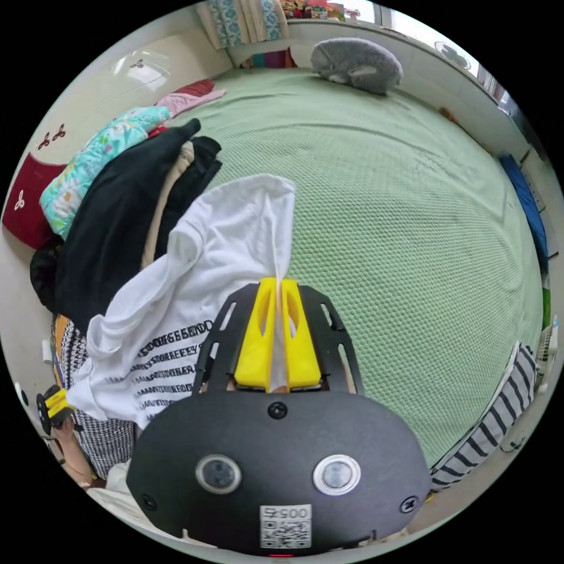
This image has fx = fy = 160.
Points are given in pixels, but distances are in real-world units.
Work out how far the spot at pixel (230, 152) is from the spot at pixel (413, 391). Around 47.9 cm.
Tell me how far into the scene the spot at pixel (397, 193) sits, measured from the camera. Around 19.1 cm.
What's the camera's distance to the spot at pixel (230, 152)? Around 23.9 cm.
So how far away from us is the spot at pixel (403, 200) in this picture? Around 18.8 cm.
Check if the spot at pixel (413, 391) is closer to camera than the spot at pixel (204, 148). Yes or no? Yes.
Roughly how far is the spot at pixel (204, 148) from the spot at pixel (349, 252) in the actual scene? Around 27.4 cm.
